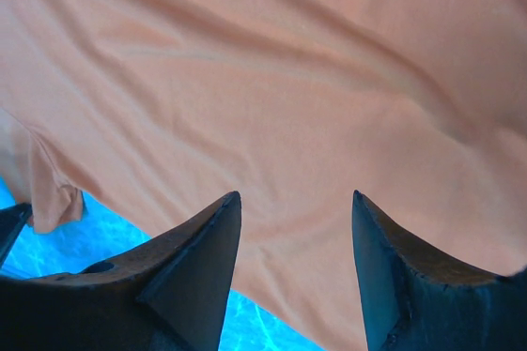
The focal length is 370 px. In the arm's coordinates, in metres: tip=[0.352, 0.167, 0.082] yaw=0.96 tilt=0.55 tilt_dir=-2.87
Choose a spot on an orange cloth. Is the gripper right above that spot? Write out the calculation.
Orange cloth: pixel (293, 69)
Spot straight below the gripper: (352, 132)
Offset right in the image: about -0.033 m
Offset up in the image: about 0.030 m
Image right, in the arm's axes = (cos(yaw), sin(yaw)) = (cos(0.96), sin(0.96)) = (0.574, 0.819)
Image up, in the arm's axes = (-sin(yaw), cos(yaw)) = (-0.819, 0.574)
Move = offset right * image right + offset up * image up = -0.033 * (0.574, 0.819) + 0.030 * (-0.819, 0.574) = (-0.044, -0.010) m
New position = tip + move = (0.352, 0.167) + (-0.044, -0.010) = (0.308, 0.157) m
Length of the move = sqrt((-0.044)^2 + (-0.010)^2) = 0.045 m
Lined up (within 0.02 m)? 0.045 >= 0.02, so no
